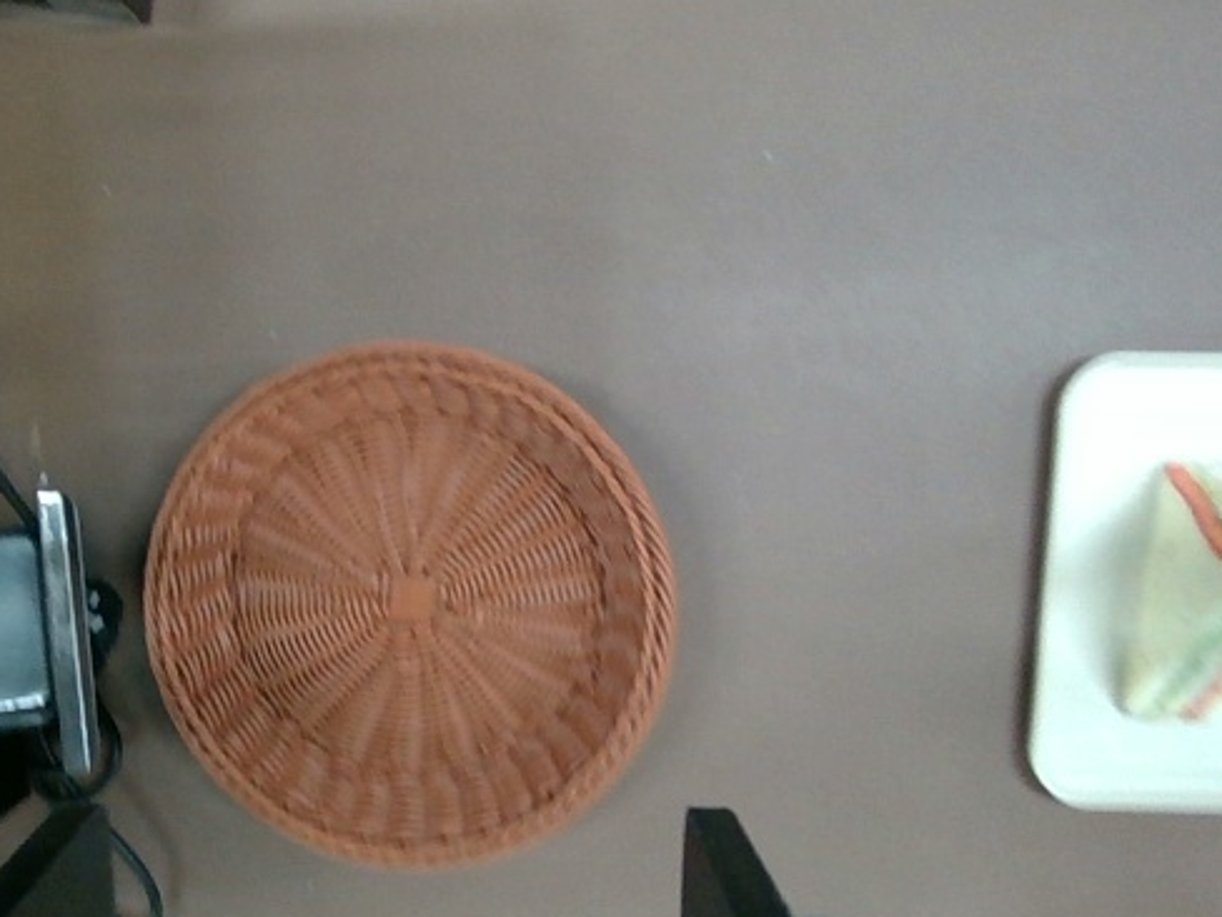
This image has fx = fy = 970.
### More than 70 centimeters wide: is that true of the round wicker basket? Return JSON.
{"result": false}

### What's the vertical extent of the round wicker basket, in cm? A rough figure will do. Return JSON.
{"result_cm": 6}

